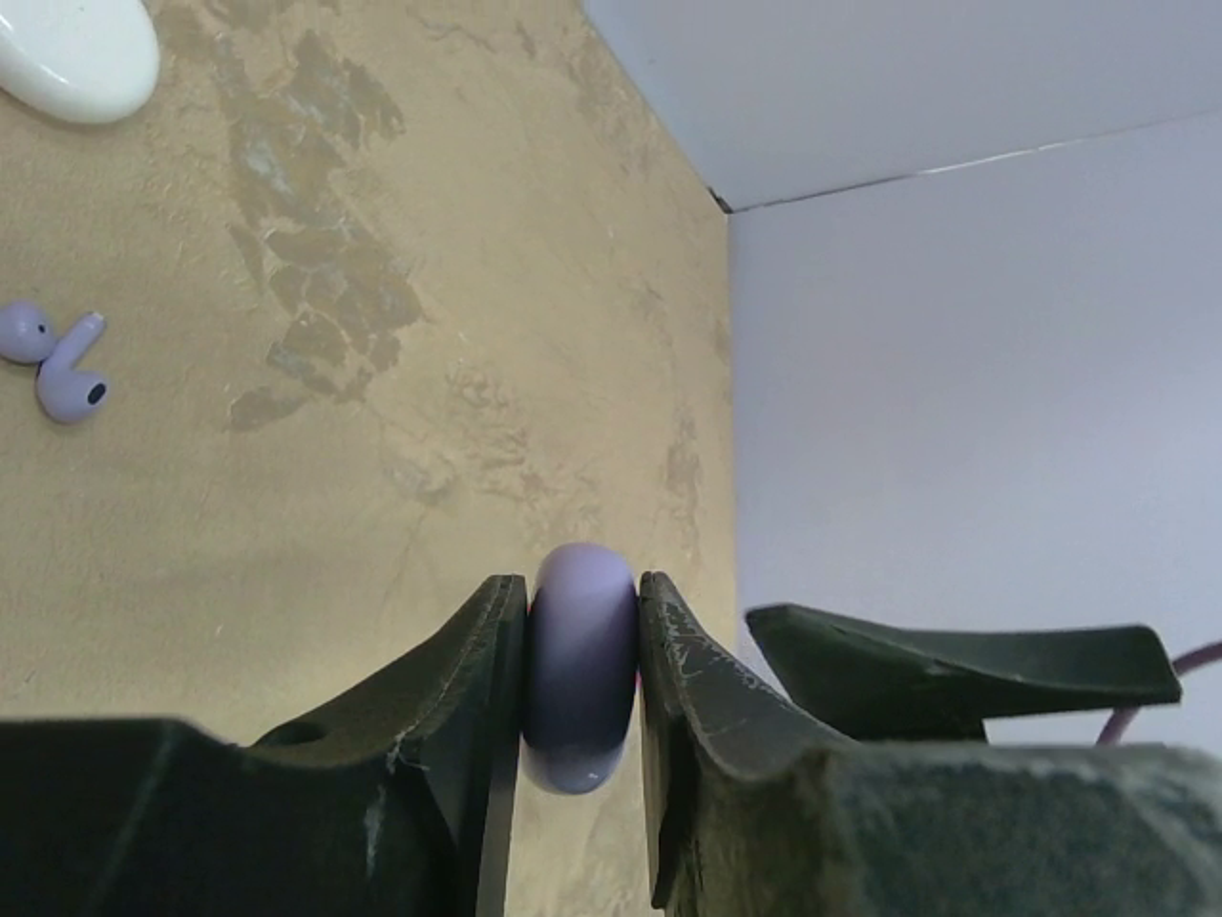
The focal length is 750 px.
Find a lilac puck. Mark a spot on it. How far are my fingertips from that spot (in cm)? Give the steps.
Where the fingertips would meet: at (579, 590), depth ≈ 14.8 cm
Lilac puck: at (583, 610), depth ≈ 13.9 cm
Ahead = object depth - fingertip depth = 13.9 - 14.8 = -0.9 cm
Right of the fingertips ≈ 0.1 cm
Down from the fingertips ≈ 0.2 cm
Total distance = √(ahead² + right² + down²) = √((-0.9)² + 0.1² + 0.2²) = 0.9 cm
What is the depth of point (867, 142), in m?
0.724
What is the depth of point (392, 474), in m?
0.318
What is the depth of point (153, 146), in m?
0.229
